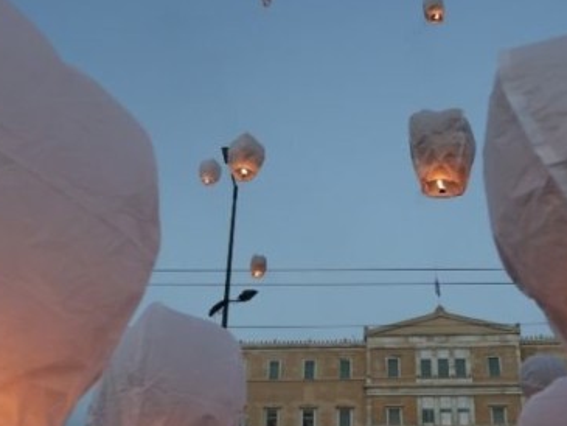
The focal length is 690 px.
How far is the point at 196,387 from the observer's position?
3.70 m

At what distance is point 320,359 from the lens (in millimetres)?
58306

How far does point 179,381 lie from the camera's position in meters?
3.68

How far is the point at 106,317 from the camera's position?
167 centimetres

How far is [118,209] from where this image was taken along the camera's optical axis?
1737 millimetres

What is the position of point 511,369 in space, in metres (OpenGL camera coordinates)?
(19.15, -13.11, -56.25)

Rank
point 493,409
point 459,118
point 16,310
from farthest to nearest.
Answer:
1. point 493,409
2. point 459,118
3. point 16,310

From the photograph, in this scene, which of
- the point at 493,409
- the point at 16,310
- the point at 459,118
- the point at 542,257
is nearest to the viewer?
the point at 16,310

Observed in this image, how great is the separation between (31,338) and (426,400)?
58.9m

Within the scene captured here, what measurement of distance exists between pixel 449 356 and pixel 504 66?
5910 cm

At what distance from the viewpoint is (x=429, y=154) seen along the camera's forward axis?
414 cm

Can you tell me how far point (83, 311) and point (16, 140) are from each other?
0.42m

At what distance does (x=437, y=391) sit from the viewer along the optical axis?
2241 inches

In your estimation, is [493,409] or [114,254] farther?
[493,409]

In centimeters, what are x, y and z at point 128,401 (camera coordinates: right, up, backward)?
(-81, -99, -359)

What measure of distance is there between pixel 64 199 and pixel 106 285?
0.22 meters

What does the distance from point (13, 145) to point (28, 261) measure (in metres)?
0.27

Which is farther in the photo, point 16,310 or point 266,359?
point 266,359

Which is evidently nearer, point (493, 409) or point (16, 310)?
point (16, 310)

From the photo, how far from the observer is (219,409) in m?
3.72

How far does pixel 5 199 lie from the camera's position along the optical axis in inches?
60.8

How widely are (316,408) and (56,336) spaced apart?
5740 centimetres

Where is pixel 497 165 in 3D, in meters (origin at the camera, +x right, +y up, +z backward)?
(0.66, 0.14, -2.09)
